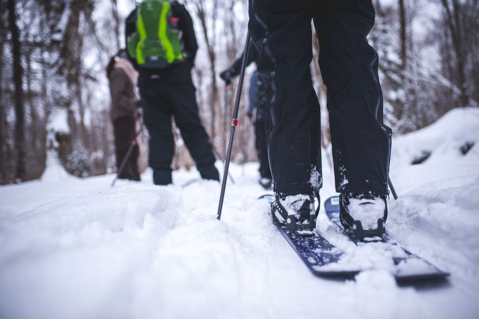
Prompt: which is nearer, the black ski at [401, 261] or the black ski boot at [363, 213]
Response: Of the black ski at [401, 261] and the black ski boot at [363, 213], the lower depth value goes to the black ski.

